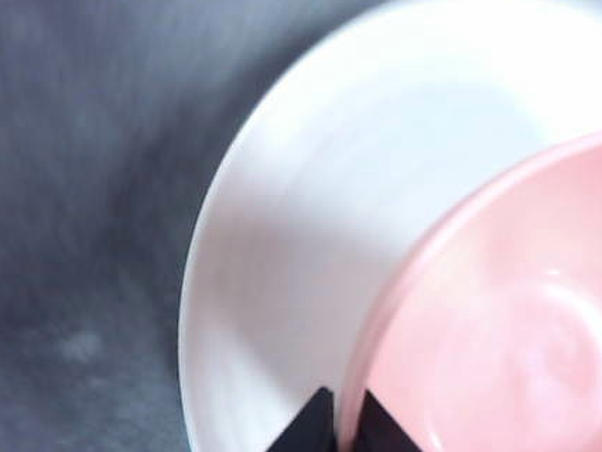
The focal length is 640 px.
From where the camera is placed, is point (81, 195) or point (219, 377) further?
point (81, 195)

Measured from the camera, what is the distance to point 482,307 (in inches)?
6.55

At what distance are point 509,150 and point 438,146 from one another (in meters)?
0.024

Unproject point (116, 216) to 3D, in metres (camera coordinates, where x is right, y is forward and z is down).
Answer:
(-0.049, 0.177, -0.002)

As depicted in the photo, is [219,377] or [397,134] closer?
[219,377]

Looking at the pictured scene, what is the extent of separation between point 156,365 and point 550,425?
0.351 ft

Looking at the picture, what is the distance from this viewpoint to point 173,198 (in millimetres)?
180

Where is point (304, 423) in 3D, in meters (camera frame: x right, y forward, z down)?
(0.001, 0.104, 0.032)

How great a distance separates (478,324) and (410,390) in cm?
2.6

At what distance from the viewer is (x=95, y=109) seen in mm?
180

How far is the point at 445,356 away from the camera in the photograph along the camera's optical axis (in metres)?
0.164

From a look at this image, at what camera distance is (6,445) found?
16.2 cm

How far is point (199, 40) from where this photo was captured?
189 mm

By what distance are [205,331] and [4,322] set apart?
2.10 inches

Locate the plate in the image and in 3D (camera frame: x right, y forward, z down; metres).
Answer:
(304, 223), at (0.001, 0.175, -0.001)

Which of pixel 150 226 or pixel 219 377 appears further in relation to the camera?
pixel 150 226

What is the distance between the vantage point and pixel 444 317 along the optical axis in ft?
0.533

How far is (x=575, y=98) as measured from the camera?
0.658ft
